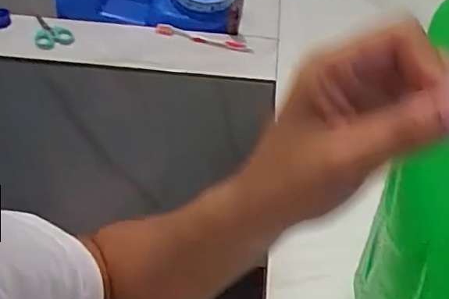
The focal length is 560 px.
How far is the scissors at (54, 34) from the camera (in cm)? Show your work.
Opposite edges: (37, 20), (74, 38)
Real span parallel to the image plane ≈ 7.4 cm
Span in the image = √((74 - 37)² + (38 - 20)²) = 41 px
Distance = focal length · real span / span in the image = 560 · 7.4 / 41 = 101.1 cm
